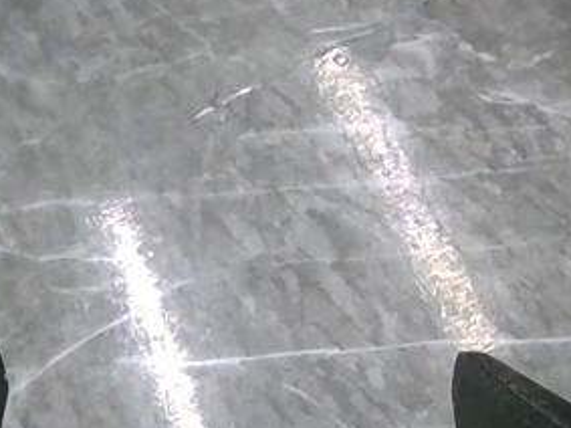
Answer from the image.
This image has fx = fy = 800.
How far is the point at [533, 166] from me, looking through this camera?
Maybe 34.3 cm.
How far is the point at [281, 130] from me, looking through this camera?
Maybe 37.6 cm.
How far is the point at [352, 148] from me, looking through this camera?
Maybe 36.4 cm.
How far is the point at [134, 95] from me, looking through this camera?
Maybe 40.1 cm.
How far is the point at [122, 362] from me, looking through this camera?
Maybe 34.9 cm.
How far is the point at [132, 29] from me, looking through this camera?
Maybe 41.7 cm.
